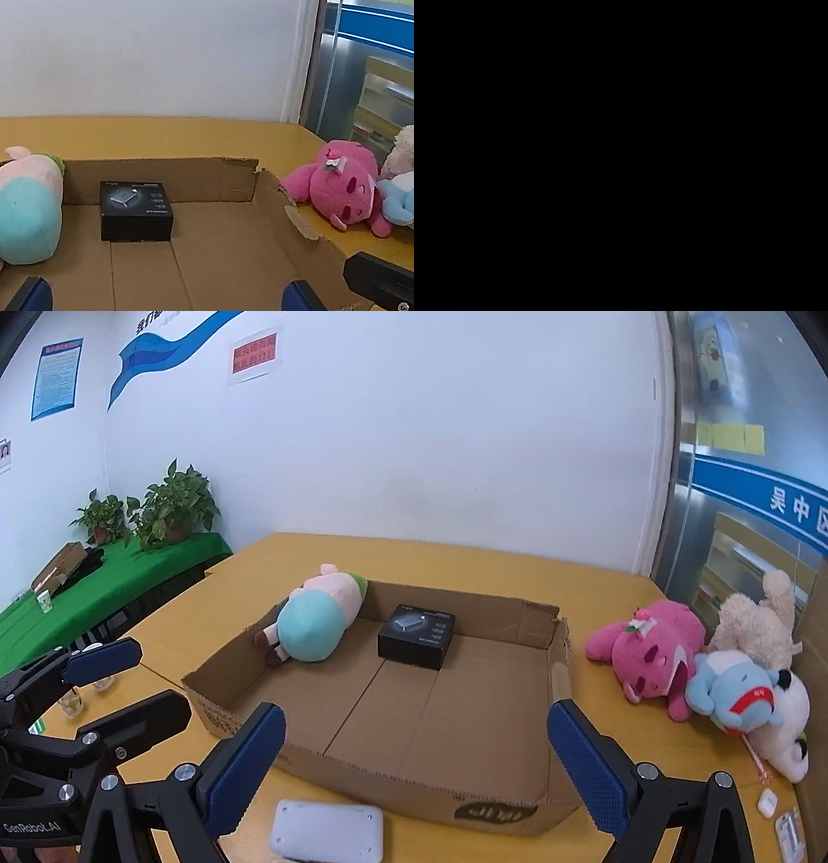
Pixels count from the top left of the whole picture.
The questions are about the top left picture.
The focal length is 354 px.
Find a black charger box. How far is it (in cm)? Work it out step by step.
Location: (135, 210)
Endpoints: (101, 212), (172, 212)
Apparent size = 172 - 101 = 71 px
Actual size ≈ 9.8 cm
Depth = focal length · actual size / apparent size = 354 · 9.8 / 71 = 48.9 cm
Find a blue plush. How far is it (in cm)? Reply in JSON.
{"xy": [413, 197], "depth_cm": 51.4}
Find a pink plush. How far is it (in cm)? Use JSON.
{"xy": [336, 188], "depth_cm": 54.8}
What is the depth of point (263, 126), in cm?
106.1
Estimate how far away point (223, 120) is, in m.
1.061
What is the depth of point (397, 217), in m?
0.522
